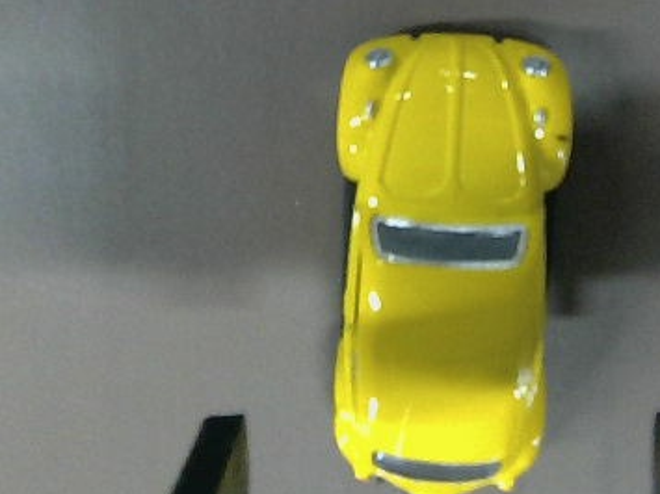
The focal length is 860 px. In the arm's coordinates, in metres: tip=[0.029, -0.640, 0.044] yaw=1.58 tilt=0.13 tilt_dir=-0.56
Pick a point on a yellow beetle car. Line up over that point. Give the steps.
Yellow beetle car: at (452, 134)
Where the gripper would land: (456, 420)
Offset right in the picture ≈ -0.002 m
Offset up in the picture ≈ 0.054 m
Picture right, in the arm's axes = (cos(yaw), sin(yaw)) = (cos(1.58), sin(1.58)) = (-0.009, 1.000)
Picture up, in the arm's axes = (-sin(yaw), cos(yaw)) = (-1.000, -0.009)
Move = offset right × picture right + offset up × picture up = -0.002 × (-0.009, 1.000) + 0.054 × (-1.000, -0.009) = (-0.054, -0.002) m
Target = tip + move = (0.029, -0.640) + (-0.054, -0.002) = (-0.025, -0.642) m
Length of the move = √((-0.054)² + (-0.002)²) = 0.054 m
Already lined up (within 0.02 m)? 0.054 ≥ 0.02, so no
